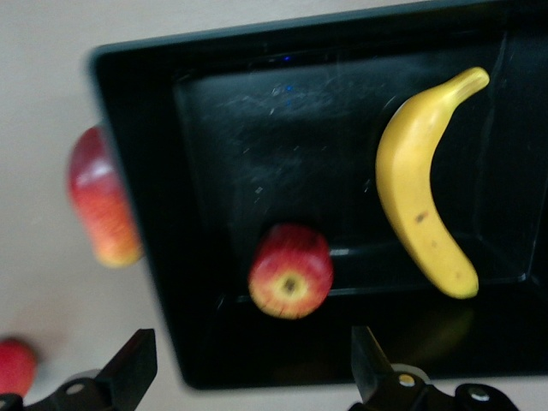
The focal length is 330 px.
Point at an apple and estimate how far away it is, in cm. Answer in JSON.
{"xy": [291, 271], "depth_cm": 25.3}
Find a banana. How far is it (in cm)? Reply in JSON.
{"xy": [423, 184], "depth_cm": 24.8}
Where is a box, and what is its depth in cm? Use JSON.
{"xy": [146, 240], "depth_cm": 21.2}
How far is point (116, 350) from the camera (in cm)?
37.6
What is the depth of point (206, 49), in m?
0.188
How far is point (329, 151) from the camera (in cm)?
27.4
